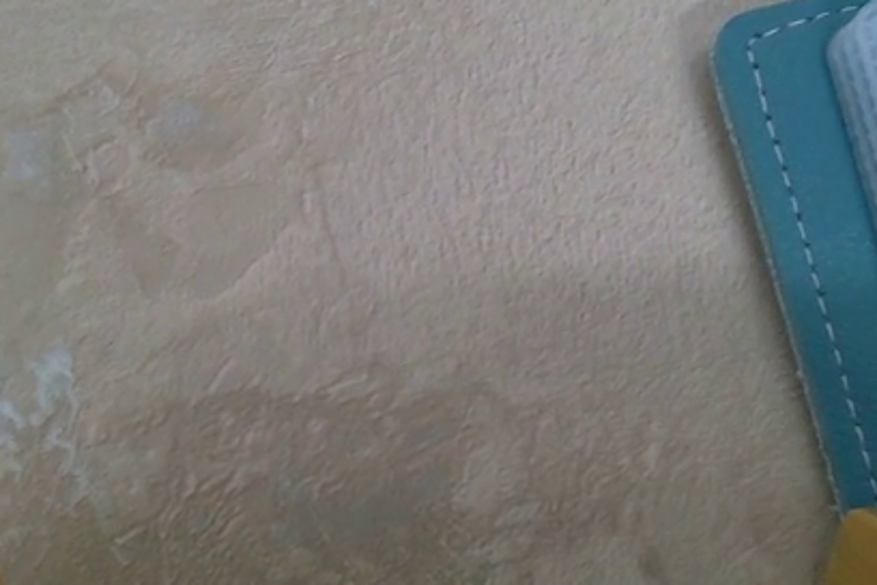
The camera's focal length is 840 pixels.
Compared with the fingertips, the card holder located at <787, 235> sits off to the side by 4.4 centimetres to the right.
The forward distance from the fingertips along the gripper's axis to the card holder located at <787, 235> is 1.8 centimetres.
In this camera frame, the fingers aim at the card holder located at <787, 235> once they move up.
